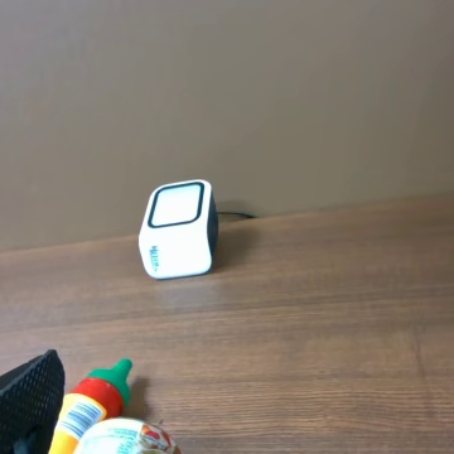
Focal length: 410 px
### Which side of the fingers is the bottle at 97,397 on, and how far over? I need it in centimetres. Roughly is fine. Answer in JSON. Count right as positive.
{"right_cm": -13}

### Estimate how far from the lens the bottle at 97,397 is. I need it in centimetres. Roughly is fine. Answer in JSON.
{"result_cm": 31}

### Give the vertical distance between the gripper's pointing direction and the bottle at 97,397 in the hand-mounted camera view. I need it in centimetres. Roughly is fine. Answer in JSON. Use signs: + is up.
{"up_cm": -18}

